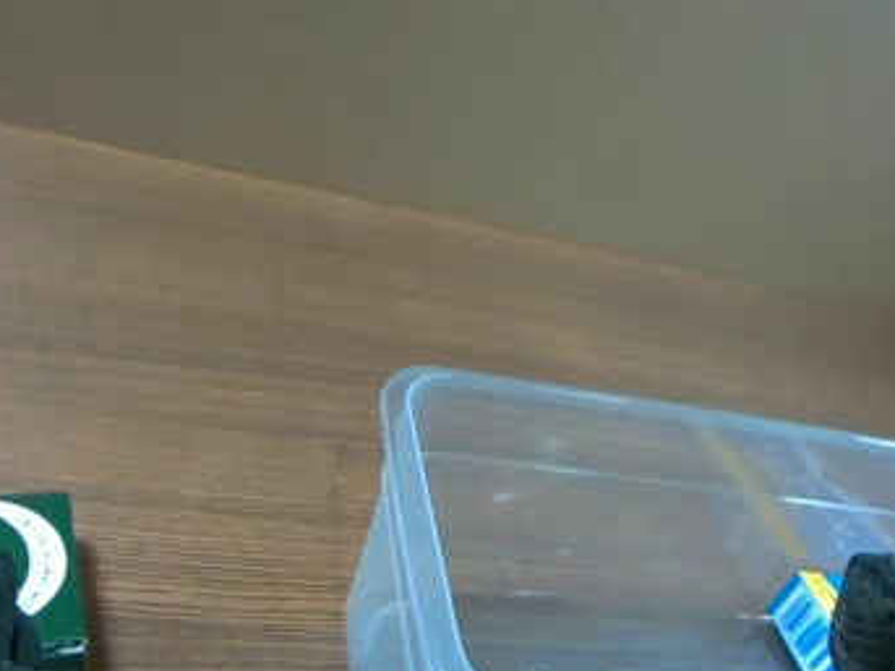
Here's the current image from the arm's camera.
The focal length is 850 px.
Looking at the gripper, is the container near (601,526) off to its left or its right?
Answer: right
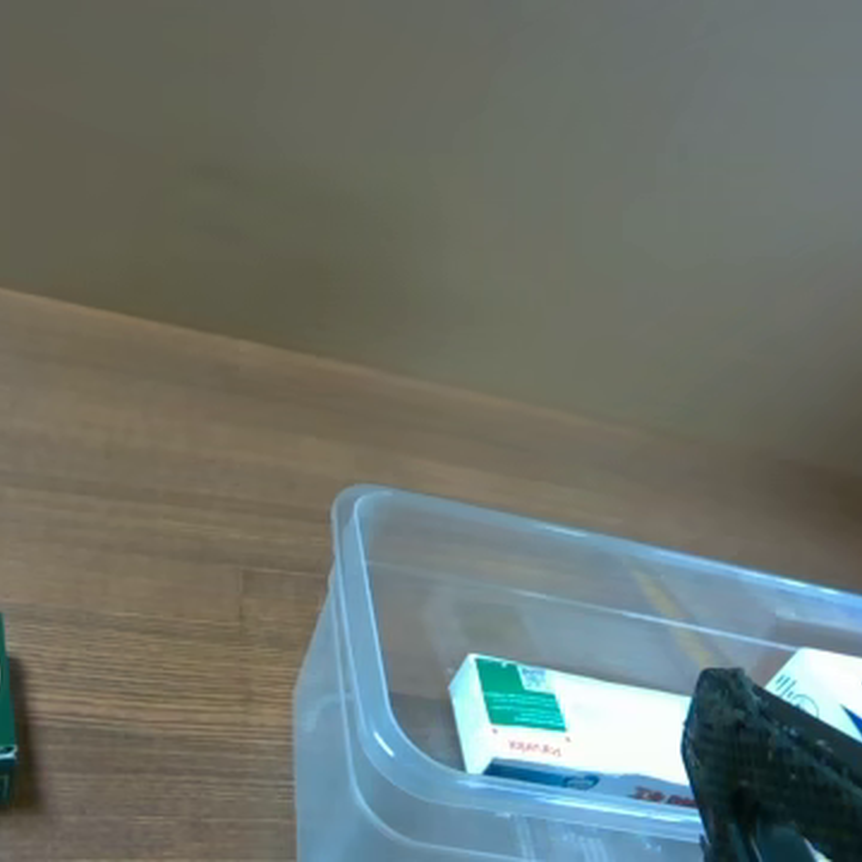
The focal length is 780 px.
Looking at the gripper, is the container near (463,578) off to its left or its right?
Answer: right
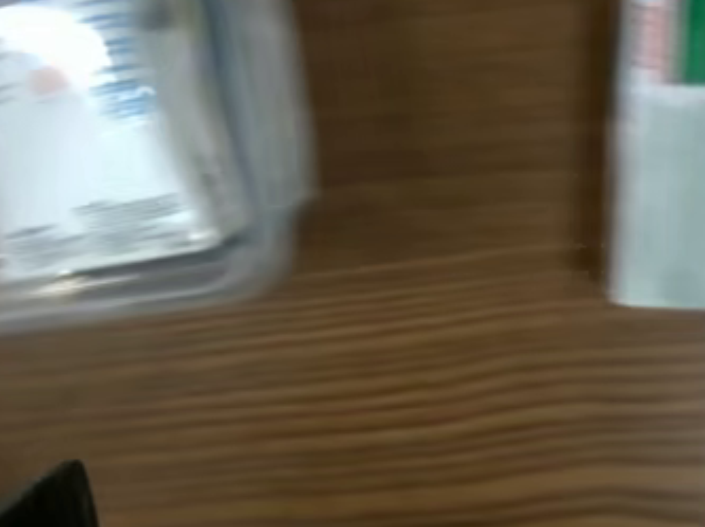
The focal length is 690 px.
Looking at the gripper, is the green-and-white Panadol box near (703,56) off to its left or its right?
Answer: right
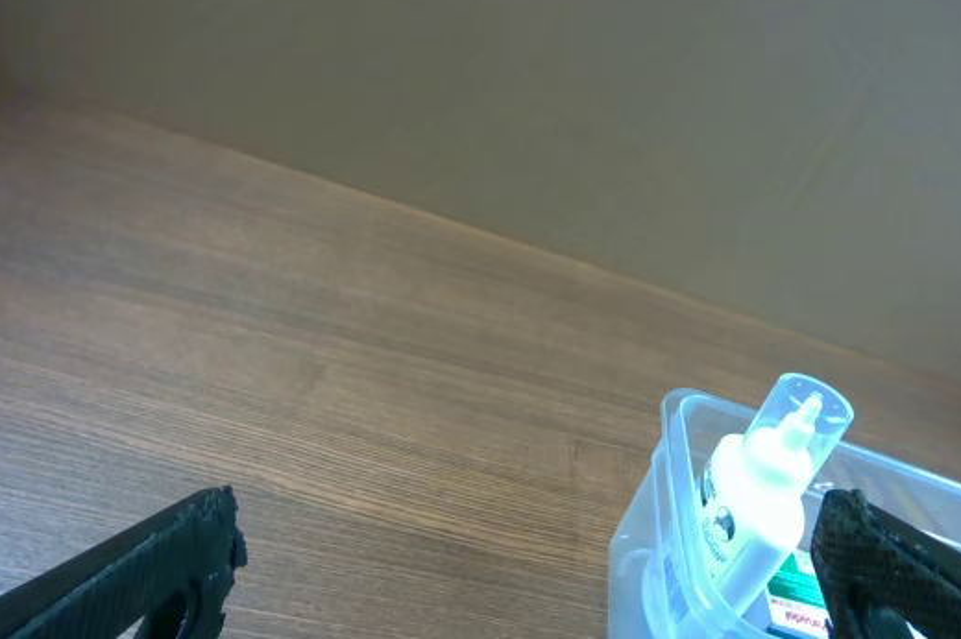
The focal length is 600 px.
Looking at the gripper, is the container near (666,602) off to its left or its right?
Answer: right
